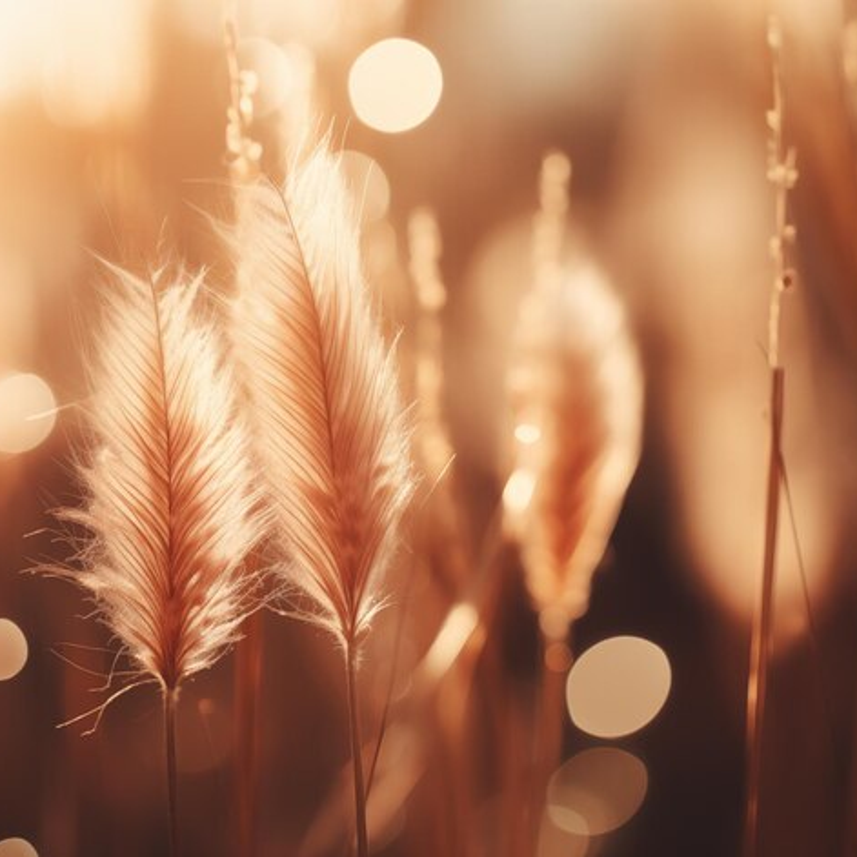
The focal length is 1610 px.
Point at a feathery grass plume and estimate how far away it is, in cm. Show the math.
Position in the image: (570, 421)
Endpoints: (563, 635), (566, 162)
Apparent size = sqrt((566 - 563)**2 + (635 - 162)**2) = 473 px
True size ~ 7.4 cm
Depth = focal length * true size / apparent size = 1610 * 7.4 / 473 = 25.2 cm
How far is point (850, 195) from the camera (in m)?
0.217
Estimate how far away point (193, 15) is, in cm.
32.9
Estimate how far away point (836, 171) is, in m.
0.218
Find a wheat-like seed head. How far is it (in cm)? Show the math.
Position in the image: (321, 392)
Endpoints: (292, 170), (353, 646)
Apparent size = sqrt((353 - 292)**2 + (646 - 170)**2) = 480 px
True size ~ 5.5 cm
Depth = focal length * true size / apparent size = 1610 * 5.5 / 480 = 18.4 cm
